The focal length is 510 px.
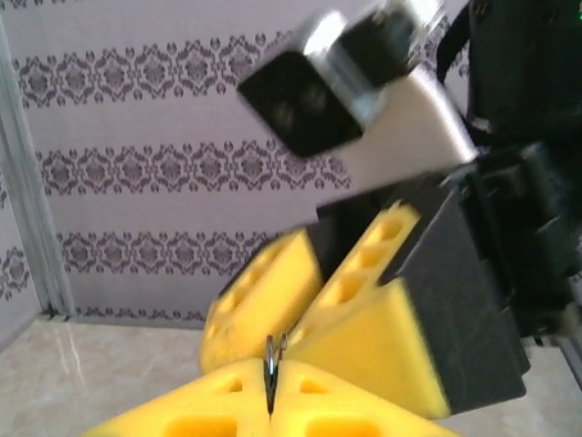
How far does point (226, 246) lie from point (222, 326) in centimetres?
58.1

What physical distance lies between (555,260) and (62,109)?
704 millimetres

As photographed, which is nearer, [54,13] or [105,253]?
[54,13]

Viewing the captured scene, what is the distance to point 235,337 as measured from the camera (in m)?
0.148

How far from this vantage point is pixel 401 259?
0.405ft

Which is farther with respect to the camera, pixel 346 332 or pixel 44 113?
pixel 44 113

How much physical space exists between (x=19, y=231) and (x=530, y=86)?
758 mm

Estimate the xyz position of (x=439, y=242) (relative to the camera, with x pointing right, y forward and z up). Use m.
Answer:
(0.037, 0.129, -0.006)

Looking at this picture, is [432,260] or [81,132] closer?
[432,260]

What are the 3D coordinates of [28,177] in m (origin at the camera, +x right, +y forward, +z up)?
(-0.394, 0.735, 0.061)

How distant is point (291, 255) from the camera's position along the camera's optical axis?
0.572ft

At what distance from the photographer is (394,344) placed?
117 mm

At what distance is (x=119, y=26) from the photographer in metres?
0.640

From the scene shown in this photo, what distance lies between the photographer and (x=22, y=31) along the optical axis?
2.186 feet

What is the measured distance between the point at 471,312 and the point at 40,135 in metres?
0.738

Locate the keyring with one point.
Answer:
[273,360]

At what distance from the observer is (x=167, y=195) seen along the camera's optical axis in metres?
0.722

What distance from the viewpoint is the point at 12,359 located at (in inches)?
25.76
